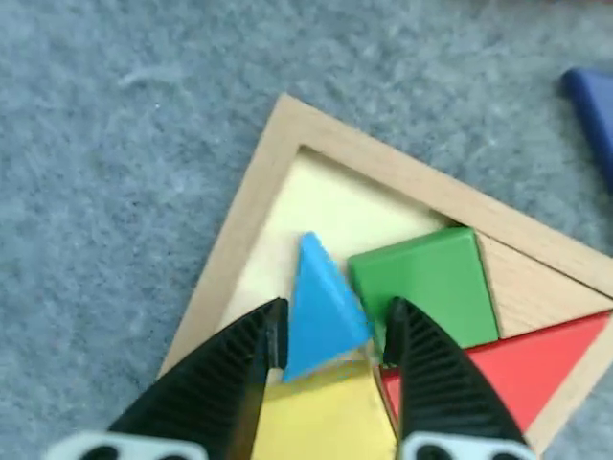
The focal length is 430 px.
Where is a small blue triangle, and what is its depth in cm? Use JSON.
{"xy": [321, 307], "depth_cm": 12.3}
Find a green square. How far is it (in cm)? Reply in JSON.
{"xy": [426, 282], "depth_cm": 12.1}
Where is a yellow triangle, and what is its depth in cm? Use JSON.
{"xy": [321, 417], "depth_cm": 13.4}
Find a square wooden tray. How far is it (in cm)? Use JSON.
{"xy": [240, 220], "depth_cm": 12.0}
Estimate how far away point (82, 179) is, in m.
0.127
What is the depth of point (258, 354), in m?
0.101
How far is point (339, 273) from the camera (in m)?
0.127
